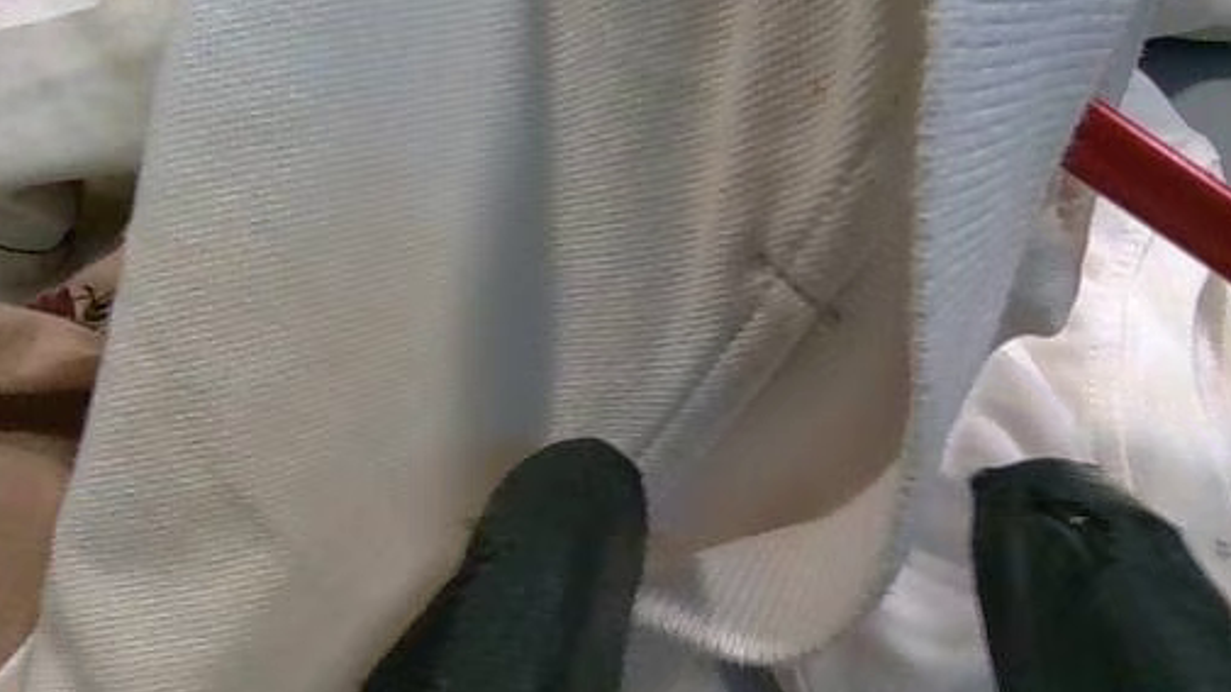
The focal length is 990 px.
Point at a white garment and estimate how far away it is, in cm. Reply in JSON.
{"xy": [542, 137], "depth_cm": 10.3}
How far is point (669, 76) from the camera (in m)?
0.097
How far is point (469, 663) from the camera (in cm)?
6.8
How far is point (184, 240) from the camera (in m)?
0.099
